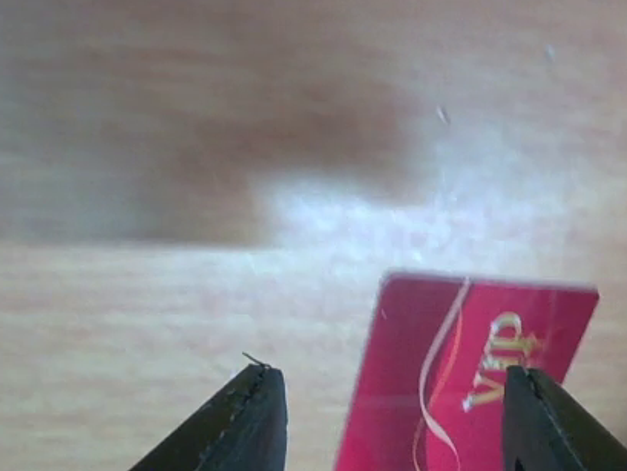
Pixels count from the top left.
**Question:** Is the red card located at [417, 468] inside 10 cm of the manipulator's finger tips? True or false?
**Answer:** True.

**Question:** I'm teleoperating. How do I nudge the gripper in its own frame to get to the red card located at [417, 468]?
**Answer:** Right 0.6 cm, down 6.3 cm and forward 3.8 cm.

